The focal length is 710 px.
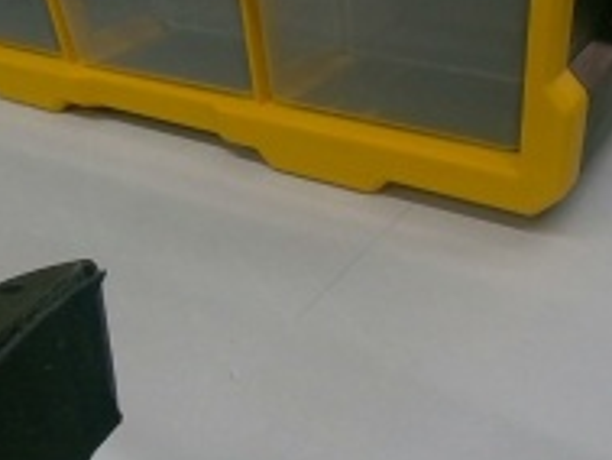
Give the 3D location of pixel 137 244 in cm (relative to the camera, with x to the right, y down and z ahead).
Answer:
(-6.1, 0.6, 27.1)

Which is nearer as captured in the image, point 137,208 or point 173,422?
point 173,422

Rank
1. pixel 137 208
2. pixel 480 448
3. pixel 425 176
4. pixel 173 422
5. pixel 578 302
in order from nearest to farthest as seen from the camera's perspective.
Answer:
1. pixel 480 448
2. pixel 173 422
3. pixel 578 302
4. pixel 425 176
5. pixel 137 208

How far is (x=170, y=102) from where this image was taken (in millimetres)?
328

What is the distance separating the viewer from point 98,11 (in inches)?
13.30

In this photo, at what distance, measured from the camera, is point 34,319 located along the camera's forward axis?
78mm

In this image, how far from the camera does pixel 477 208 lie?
266 millimetres

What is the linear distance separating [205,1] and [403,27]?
0.297ft

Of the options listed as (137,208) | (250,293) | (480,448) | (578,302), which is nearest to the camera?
(480,448)

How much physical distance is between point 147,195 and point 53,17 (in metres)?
0.118

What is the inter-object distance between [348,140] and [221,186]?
0.061 metres

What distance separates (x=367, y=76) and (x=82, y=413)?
0.203 m

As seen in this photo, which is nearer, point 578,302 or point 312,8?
point 578,302

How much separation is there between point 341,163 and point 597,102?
0.099m

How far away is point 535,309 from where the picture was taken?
0.213m

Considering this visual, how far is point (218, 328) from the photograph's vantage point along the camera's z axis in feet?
0.737

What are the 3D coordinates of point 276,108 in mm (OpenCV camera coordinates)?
(-11, -50, 298)

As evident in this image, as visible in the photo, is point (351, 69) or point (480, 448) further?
point (351, 69)

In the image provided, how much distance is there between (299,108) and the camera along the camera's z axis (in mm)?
294

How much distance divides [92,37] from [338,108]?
139 mm

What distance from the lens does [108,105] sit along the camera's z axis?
1.252ft

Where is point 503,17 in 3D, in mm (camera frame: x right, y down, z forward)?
(63, -68, 221)

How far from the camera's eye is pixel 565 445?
6.64 inches
